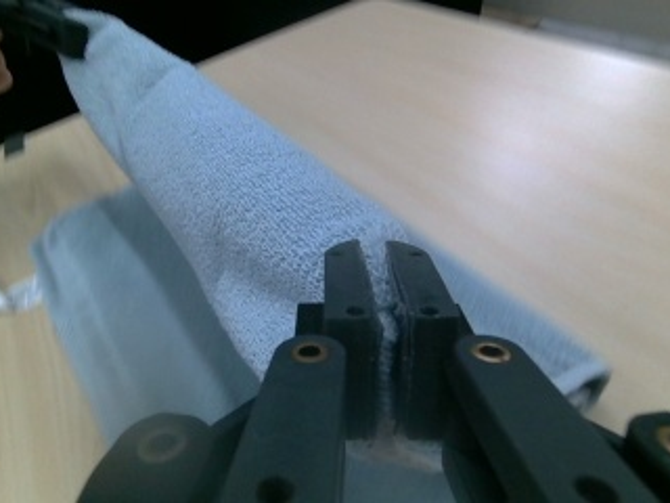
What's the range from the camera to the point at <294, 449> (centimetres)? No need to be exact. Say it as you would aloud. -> Five centimetres.
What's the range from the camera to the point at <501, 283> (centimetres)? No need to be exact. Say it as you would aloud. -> Twenty-seven centimetres.
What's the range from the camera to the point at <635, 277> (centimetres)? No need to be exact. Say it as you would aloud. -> Twenty-six centimetres.
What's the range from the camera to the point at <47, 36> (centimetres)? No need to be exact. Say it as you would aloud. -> Twenty-eight centimetres.
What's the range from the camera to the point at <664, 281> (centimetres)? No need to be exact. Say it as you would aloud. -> Twenty-five centimetres.
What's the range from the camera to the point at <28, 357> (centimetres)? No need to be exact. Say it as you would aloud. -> Twenty-eight centimetres.
